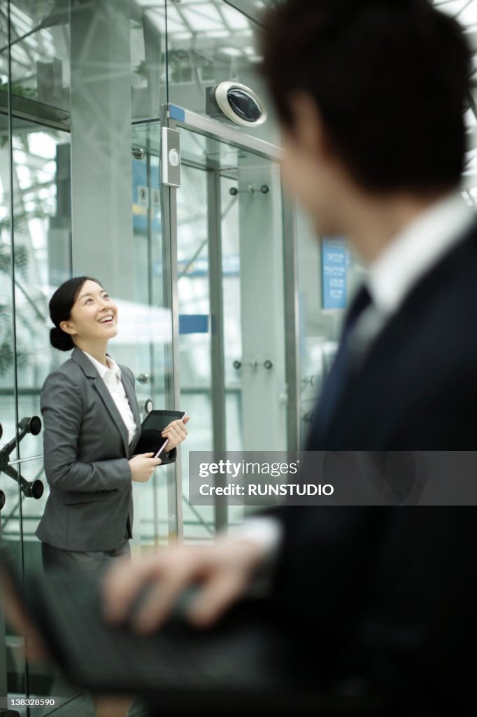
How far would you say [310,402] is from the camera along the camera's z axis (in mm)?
4340

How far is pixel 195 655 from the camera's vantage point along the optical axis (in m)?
0.65

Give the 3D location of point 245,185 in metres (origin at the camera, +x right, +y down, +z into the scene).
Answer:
(0.03, -0.90, 4.24)

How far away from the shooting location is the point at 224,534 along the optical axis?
4121 millimetres

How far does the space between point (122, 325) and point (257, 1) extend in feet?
5.90

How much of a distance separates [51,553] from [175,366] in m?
0.89

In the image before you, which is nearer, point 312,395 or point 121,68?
point 121,68

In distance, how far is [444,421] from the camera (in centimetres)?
60

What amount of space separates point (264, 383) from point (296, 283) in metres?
0.56

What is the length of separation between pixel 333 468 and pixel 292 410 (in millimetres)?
3625

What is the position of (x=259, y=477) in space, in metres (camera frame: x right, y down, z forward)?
(0.11, 0.61, 4.16)

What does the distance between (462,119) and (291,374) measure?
3598 millimetres

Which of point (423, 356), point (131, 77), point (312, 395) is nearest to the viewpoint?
point (423, 356)

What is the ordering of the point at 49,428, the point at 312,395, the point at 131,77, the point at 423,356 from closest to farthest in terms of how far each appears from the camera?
the point at 423,356, the point at 49,428, the point at 131,77, the point at 312,395

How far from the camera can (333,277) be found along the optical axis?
4.51 meters

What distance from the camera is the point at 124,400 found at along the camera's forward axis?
9.75 feet

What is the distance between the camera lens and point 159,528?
326cm

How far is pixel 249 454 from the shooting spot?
4.21 meters

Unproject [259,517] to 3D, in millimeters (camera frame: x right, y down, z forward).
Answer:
(19, 148, 757)

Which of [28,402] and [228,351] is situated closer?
[28,402]

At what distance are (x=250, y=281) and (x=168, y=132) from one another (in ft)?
4.21

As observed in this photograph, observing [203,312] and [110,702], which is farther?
[203,312]

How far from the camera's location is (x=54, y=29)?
3133 millimetres
